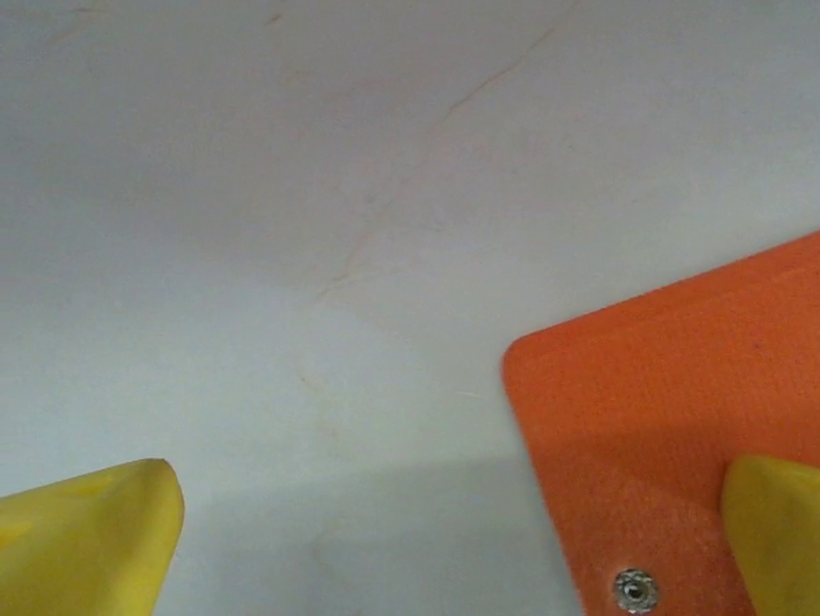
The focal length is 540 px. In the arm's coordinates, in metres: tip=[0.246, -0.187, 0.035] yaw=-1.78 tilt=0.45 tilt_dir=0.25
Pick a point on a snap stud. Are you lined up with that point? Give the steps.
Snap stud: pixel (631, 589)
Spot straight below the gripper: (468, 448)
Gap right in the picture ≈ 0.032 m
Gap up in the picture ≈ -0.025 m
Picture right, in the arm's axes = (cos(yaw), sin(yaw)) = (cos(-1.78), sin(-1.78)) = (-0.208, -0.978)
Picture up, in the arm's axes = (-sin(yaw), cos(yaw)) = (0.978, -0.208)
Move = gap right * picture right + gap up * picture up = 0.032 * (-0.208, -0.978) + (-0.025) * (0.978, -0.208) = (-0.031, -0.026) m
Goal = tip + move = (0.246, -0.187) + (-0.031, -0.026) = (0.215, -0.213) m
Distance to move = sqrt((-0.031)^2 + (-0.026)^2) = 0.040 m
Lined up (within 0.02 m)? 0.040 >= 0.02, so no
